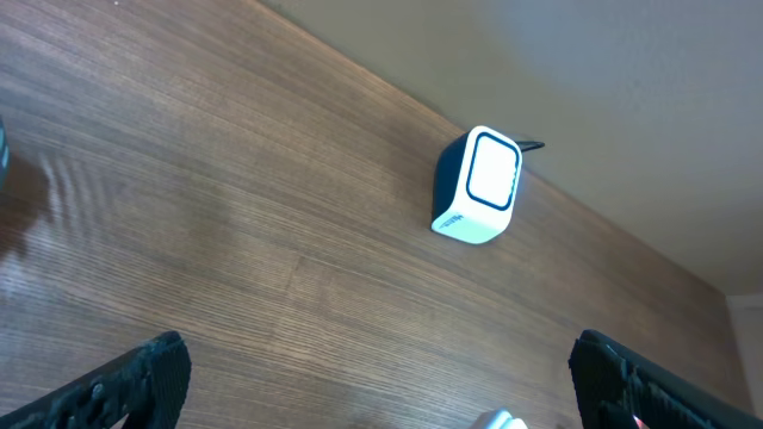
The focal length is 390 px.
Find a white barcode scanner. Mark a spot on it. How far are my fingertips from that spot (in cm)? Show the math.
Where the fingertips would meet: at (378, 352), depth ≈ 9.5 cm
White barcode scanner: at (481, 160), depth ≈ 45.5 cm
Forward = object depth − fingertip depth = 45.5 − 9.5 = 36.0 cm
Right of the fingertips ≈ 11.8 cm
Down from the fingertips ≈ -9.9 cm
Straight-line distance = √(forward² + right² + down²) = √(36.0² + 11.8² + (-9.9)²) = 39.2 cm
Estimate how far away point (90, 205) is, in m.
0.310
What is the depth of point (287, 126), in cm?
43.1
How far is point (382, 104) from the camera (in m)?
0.518
